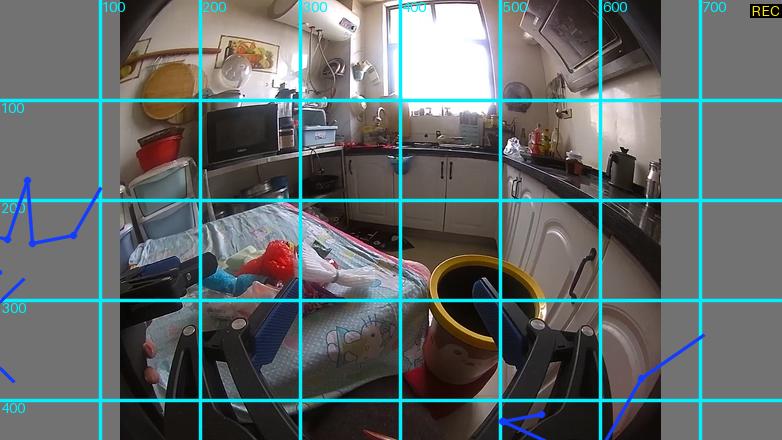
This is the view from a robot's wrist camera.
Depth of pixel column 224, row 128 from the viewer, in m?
0.670 meters
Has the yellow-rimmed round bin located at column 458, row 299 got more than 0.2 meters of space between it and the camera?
Yep
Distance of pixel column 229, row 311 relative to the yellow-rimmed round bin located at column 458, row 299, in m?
0.525 meters
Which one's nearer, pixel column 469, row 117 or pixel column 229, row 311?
Pixel column 229, row 311
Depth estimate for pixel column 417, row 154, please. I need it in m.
1.470 meters
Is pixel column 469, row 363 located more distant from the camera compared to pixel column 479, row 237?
Nope
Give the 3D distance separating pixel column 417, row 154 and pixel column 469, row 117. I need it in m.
0.778 meters
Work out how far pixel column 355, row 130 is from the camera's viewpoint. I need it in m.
1.955 meters
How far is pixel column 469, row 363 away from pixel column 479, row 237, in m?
1.334 meters
